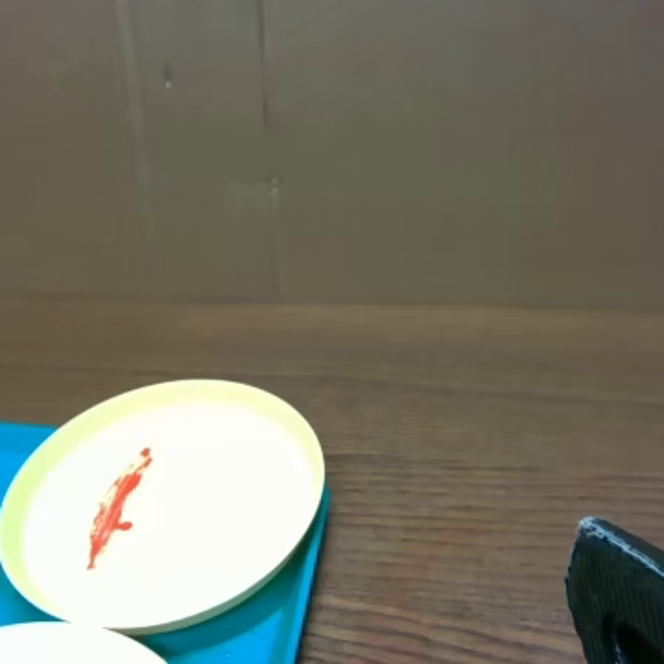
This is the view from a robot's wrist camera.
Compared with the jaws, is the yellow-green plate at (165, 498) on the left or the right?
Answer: left
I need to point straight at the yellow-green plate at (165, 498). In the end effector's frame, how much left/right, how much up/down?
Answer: 7.2 centimetres left, then 17.8 centimetres down
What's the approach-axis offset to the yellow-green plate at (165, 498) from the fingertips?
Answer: 22.1 centimetres
